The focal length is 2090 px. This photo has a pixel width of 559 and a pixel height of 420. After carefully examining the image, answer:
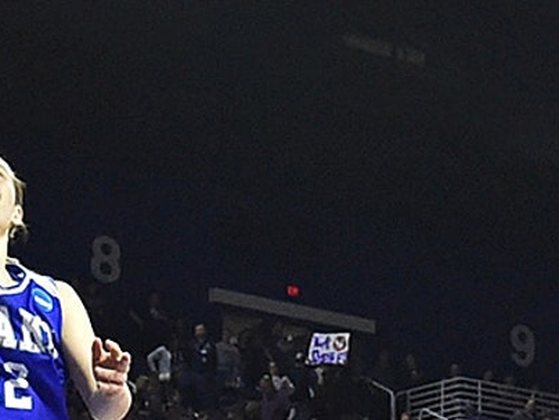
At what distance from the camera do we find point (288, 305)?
26.5 meters

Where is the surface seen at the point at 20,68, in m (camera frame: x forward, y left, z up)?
(22.36, 2.79, 1.52)

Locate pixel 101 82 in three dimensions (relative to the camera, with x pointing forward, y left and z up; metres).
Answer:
(23.31, 1.99, 1.42)

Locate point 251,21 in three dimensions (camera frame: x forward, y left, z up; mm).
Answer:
(21673, 295, 1951)

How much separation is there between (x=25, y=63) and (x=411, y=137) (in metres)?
5.31

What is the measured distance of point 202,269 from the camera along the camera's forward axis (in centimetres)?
2590

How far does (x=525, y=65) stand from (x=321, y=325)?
487cm

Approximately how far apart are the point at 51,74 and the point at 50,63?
0.31m

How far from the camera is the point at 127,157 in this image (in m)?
25.2

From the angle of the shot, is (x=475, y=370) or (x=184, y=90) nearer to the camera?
(x=184, y=90)

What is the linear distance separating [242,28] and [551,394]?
786 centimetres

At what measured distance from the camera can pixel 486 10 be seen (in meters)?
22.0

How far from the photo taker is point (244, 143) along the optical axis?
82.2ft

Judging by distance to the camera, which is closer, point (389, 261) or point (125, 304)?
point (125, 304)

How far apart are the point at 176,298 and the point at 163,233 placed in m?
0.84

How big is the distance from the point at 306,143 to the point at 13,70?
430cm

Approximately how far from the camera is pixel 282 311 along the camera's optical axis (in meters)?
26.5

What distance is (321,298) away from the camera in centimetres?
2695

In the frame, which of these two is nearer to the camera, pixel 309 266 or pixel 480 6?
pixel 480 6

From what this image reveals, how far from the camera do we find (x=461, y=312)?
28.4m

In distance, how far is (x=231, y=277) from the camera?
2613 centimetres
